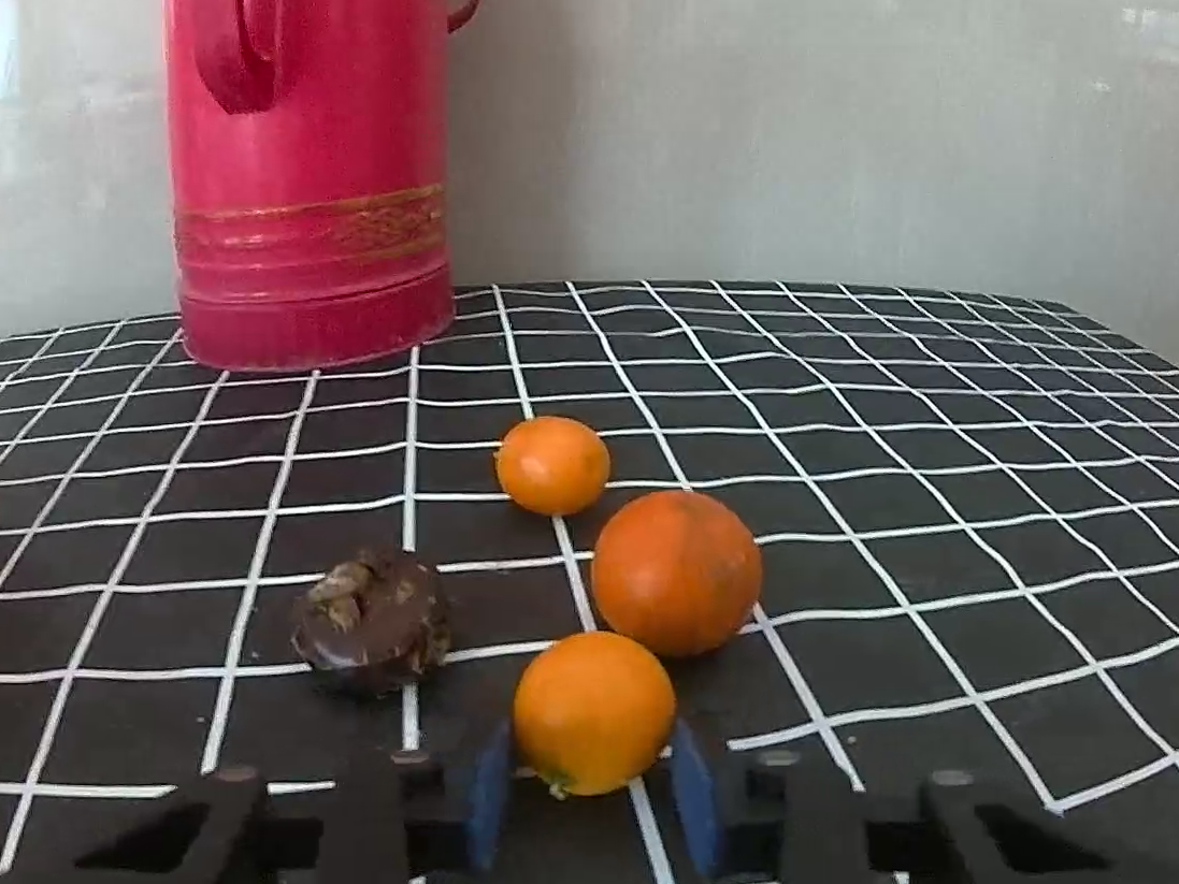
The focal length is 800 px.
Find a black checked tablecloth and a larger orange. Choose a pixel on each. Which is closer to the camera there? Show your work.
Black checked tablecloth: at (939, 472), depth ~ 28.3 cm
Larger orange: at (677, 574), depth ~ 17.5 cm
Depths: 17.5 < 28.3
Closer: larger orange
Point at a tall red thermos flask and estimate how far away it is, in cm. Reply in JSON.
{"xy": [311, 85], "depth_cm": 27.9}
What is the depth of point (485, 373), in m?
0.337
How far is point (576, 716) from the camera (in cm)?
13.5
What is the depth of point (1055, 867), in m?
0.074
